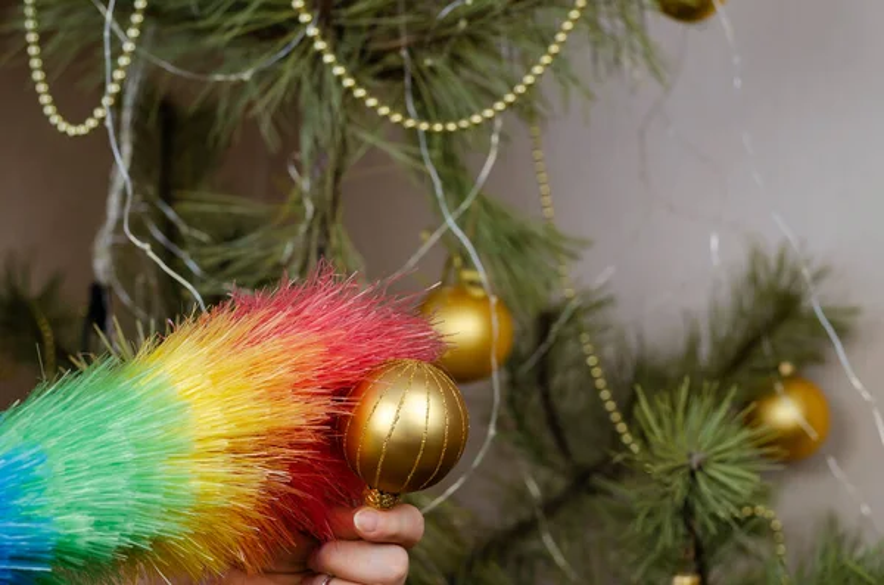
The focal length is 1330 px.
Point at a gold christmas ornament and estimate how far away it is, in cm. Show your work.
Pixel: (404, 429)
Edges: (376, 507), (429, 364)
Apparent size = √((429 − 376)² + (507 − 364)²) = 153 px
True size ≈ 7.2 cm
Distance = focal length × true size ÷ apparent size = 1330 × 7.2 ÷ 153 = 62.6 cm
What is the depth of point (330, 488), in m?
0.662
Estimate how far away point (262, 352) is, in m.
0.627
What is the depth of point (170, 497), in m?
0.586
